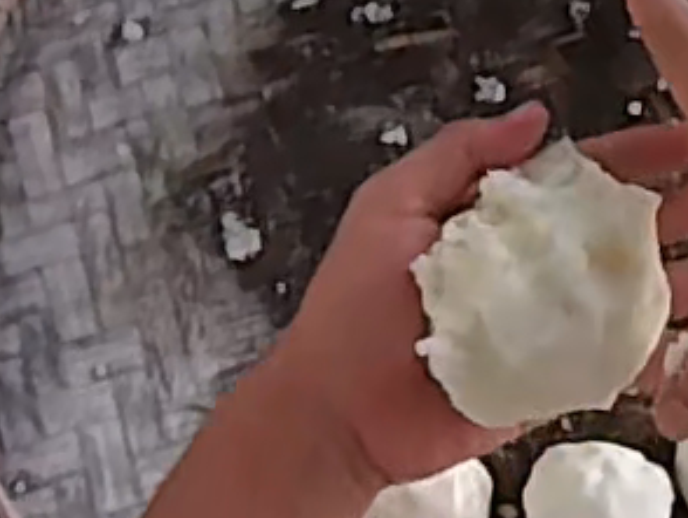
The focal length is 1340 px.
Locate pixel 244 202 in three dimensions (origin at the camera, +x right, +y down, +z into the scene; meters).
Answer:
(-0.063, -0.036, 0.852)

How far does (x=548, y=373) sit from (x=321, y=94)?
1.585 ft

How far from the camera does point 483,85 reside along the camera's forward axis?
871 mm

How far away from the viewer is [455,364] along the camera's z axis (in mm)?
406

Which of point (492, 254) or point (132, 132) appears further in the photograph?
point (132, 132)

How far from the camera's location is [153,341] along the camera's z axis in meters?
0.811

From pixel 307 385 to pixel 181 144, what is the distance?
0.466 m

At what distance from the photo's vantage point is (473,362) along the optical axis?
405 millimetres

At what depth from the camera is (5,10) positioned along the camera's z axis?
879mm

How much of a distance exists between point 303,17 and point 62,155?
183 millimetres

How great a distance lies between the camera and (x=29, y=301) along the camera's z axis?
2.691 feet

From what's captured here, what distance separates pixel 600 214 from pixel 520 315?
4.2 centimetres

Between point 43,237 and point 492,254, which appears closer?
point 492,254

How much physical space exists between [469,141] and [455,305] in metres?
0.058

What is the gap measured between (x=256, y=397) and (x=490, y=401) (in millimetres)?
76

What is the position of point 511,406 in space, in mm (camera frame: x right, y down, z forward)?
(52, 46, 418)

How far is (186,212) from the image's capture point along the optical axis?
84.5 cm

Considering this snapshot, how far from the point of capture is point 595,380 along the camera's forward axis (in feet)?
1.369

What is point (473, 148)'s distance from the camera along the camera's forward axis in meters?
0.433

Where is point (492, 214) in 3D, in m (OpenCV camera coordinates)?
(0.047, -0.014, 0.425)

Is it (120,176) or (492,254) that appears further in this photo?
(120,176)
